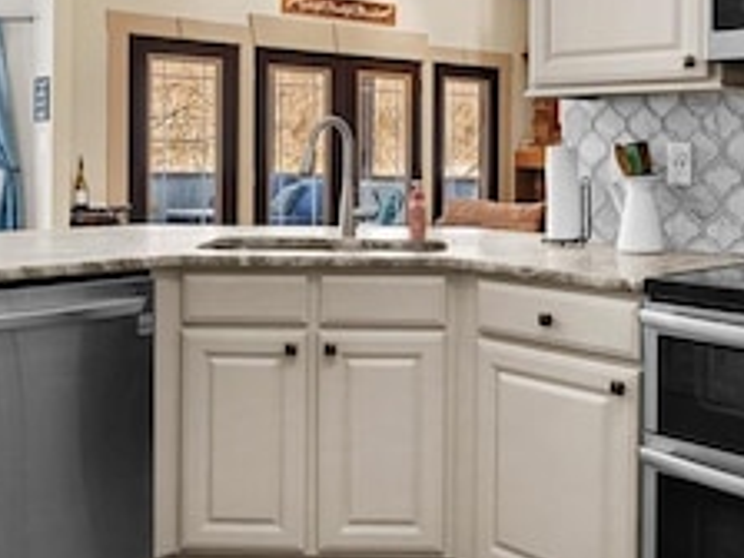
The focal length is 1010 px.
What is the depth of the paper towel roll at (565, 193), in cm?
299.8
